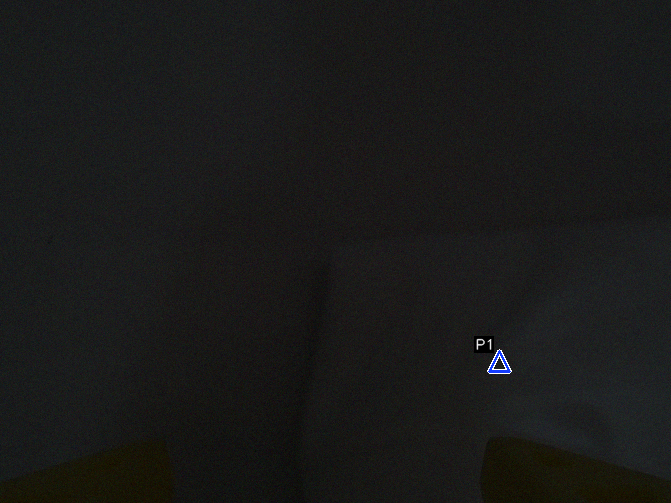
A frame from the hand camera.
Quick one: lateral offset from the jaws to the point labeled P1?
right by 0.06 metres
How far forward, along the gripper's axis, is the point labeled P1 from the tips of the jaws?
0.06 metres
